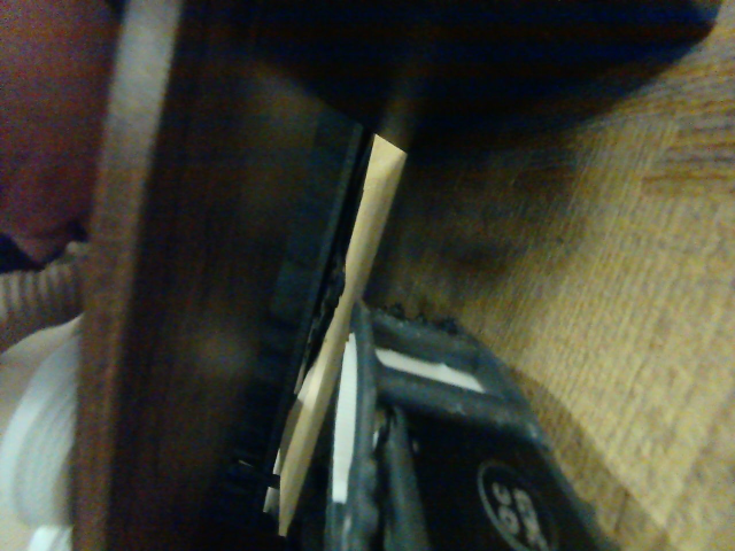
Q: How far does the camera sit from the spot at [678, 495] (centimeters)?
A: Roughly 6.2 cm.
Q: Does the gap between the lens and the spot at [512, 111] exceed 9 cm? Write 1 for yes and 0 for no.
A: 1
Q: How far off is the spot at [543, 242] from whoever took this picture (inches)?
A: Roughly 4.6 in.
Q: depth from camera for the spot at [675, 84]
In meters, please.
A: Roughly 0.088 m.
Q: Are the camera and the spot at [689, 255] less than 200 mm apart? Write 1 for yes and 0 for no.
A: 1
